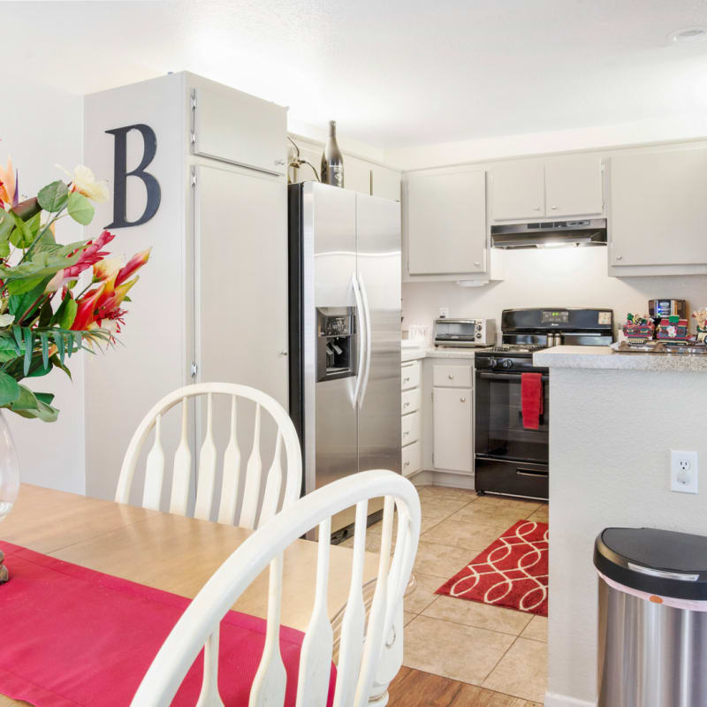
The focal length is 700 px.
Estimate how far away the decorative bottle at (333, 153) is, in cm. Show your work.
Edges: (332, 120), (332, 186)
Real size ≈ 36.5 cm
Apparent size = 186 - 120 = 66 px
Distance from the camera = focal length * real size / apparent size = 700 * 36.5 / 66 = 387.1 cm
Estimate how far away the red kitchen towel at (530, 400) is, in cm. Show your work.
Edges: (531, 372), (531, 429)
Real size ≈ 35.1 cm
Apparent size = 429 - 372 = 57 px
Distance from the camera = focal length * real size / apparent size = 700 * 35.1 / 57 = 431.1 cm
